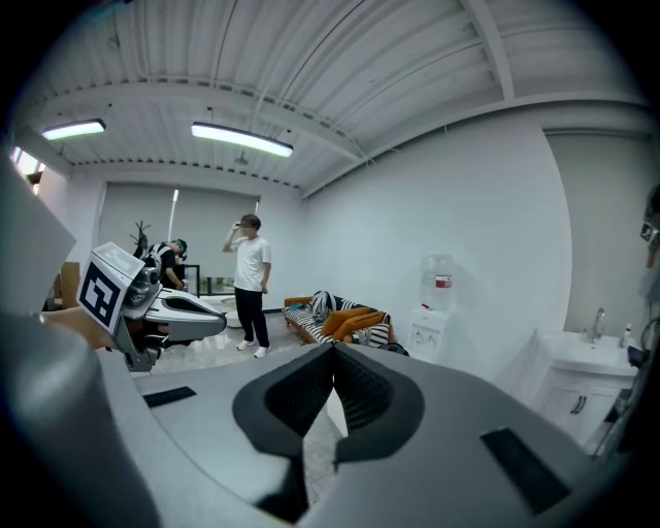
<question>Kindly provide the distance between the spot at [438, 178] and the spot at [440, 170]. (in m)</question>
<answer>~0.10 m</answer>
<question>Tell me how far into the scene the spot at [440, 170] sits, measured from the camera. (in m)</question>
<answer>~1.25 m</answer>
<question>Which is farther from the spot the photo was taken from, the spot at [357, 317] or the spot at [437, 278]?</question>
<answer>the spot at [357, 317]</answer>
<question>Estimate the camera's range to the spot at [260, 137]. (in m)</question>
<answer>~1.29 m</answer>
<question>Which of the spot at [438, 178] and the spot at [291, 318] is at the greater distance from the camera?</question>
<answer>the spot at [291, 318]</answer>
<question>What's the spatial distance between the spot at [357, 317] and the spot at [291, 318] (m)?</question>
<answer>~1.18 m</answer>
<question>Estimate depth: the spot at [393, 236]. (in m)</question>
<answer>~1.71 m</answer>
